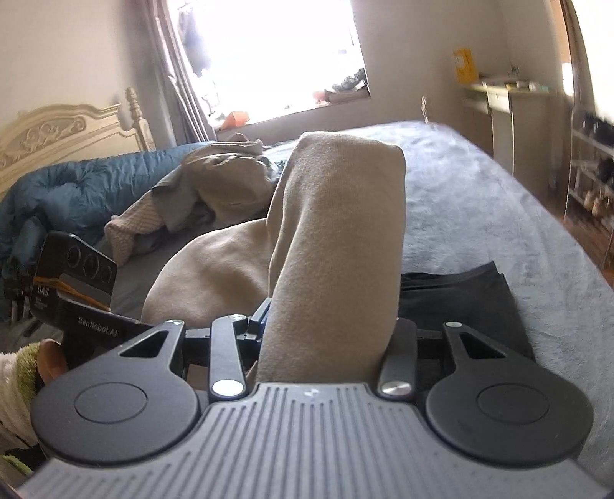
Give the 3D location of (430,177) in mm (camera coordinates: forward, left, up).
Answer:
(682, -299, 154)

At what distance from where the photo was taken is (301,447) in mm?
42

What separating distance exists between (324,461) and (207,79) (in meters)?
2.824

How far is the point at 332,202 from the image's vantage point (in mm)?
105

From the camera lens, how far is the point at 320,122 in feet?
7.461

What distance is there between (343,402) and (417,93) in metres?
2.345

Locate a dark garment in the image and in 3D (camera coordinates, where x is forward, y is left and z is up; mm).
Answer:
(460, 296), at (304, -175, -70)

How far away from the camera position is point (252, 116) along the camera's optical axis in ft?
8.040

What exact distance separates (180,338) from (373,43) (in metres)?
2.365

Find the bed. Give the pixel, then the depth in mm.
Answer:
(499,215), 467 mm

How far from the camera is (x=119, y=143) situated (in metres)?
1.589

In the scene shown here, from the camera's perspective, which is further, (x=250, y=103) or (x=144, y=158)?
(x=250, y=103)

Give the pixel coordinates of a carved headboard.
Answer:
[57,131]

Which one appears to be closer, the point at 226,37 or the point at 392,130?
the point at 392,130

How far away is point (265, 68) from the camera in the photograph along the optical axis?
229.2 centimetres

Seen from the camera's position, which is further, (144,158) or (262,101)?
(262,101)

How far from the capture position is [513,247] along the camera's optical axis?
383 mm

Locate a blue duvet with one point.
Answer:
(76, 188)

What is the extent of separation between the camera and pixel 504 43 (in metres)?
1.439

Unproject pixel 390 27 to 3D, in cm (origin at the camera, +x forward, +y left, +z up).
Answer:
(169.3, -58.0, 161.5)

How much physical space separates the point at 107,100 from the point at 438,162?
2.100 m
